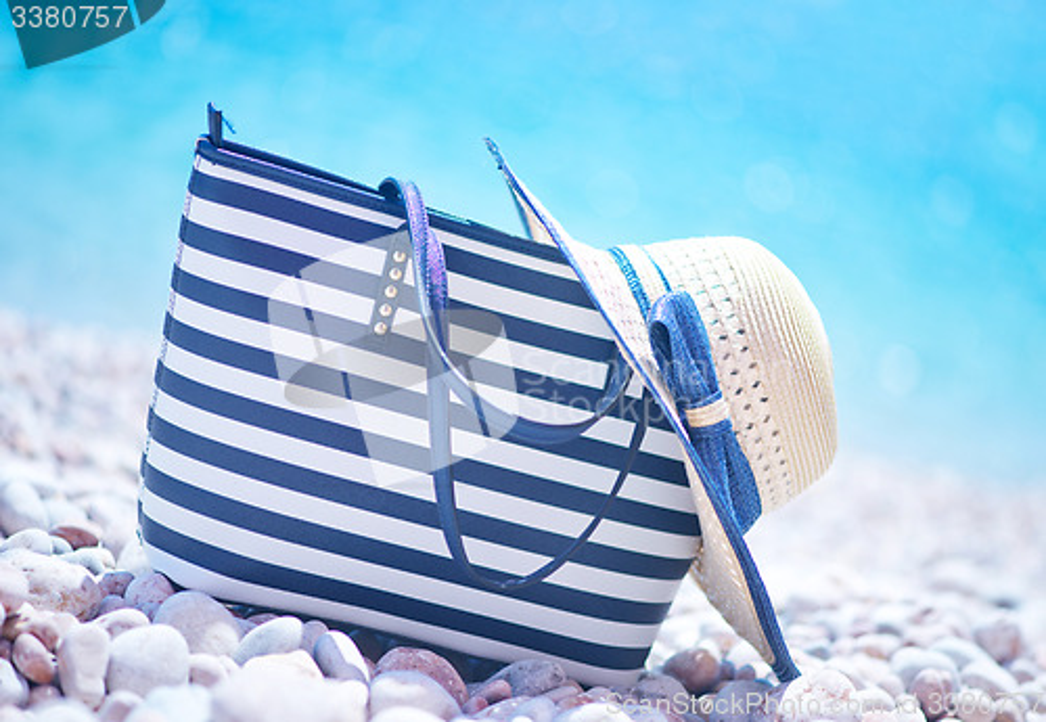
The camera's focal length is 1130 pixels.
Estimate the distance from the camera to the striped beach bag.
I'd say 74.1 centimeters.
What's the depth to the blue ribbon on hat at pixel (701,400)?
The camera is 73.5 centimeters from the blue ribbon on hat at pixel (701,400).
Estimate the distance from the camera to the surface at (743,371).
About 76.6 centimeters.
